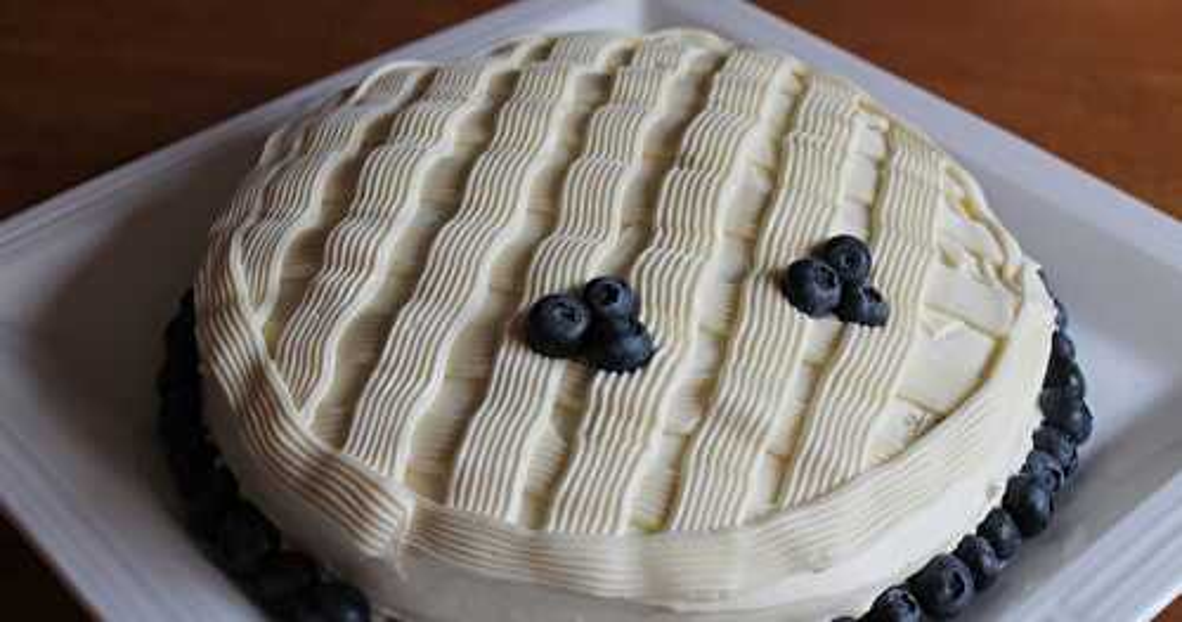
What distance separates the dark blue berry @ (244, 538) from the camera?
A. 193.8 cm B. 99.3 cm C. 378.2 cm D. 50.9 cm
D. 50.9 cm
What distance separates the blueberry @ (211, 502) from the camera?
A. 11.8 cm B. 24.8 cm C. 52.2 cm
C. 52.2 cm
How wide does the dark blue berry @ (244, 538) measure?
1.7 cm.
